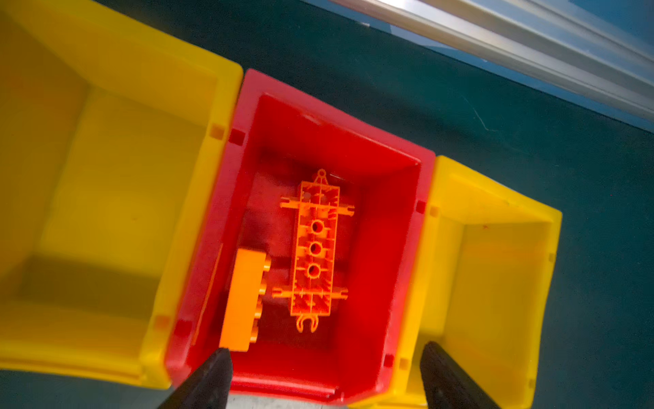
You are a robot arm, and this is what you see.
Q1. Say how far the spot at (387, 102) is from the spot at (130, 184). Use cm. Answer in JSON.
A1. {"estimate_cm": 22.5}

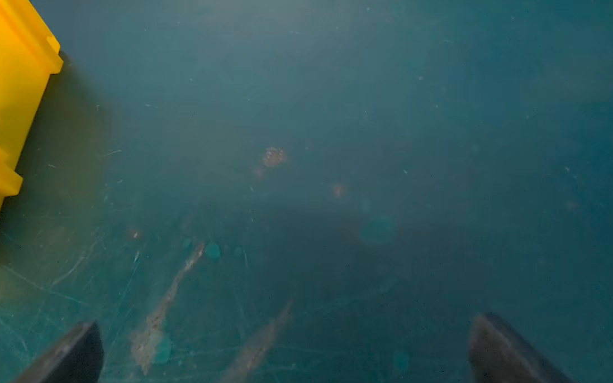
Q2. Say how far the spot at (321, 281) is from the spot at (395, 234). Use cm. Answer in JSON.
A2. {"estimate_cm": 4.5}

